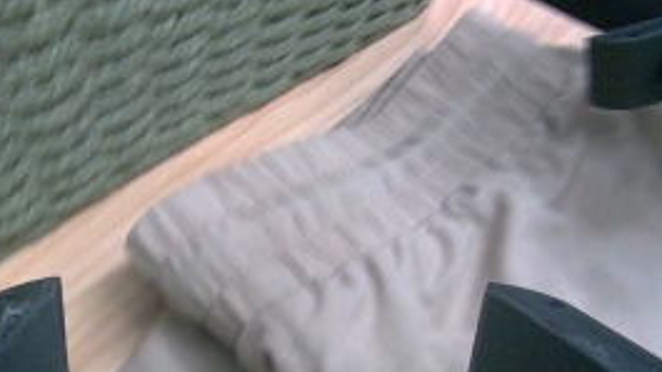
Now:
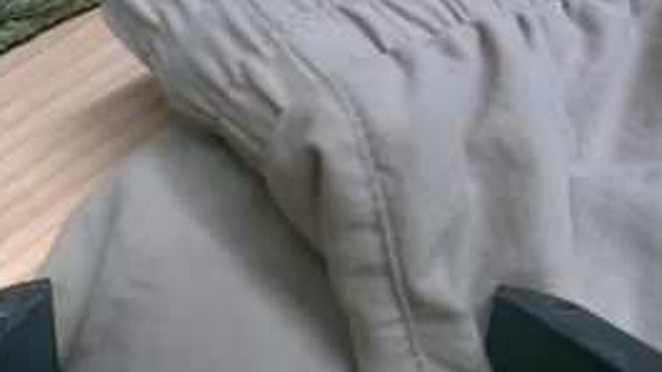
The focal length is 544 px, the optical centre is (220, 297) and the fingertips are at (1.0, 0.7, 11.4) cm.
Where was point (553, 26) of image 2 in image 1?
[419, 246]
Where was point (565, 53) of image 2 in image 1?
[427, 266]
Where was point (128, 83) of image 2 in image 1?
[129, 266]
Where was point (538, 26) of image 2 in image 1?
[407, 251]
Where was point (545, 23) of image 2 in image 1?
[413, 247]
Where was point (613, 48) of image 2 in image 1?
[461, 257]
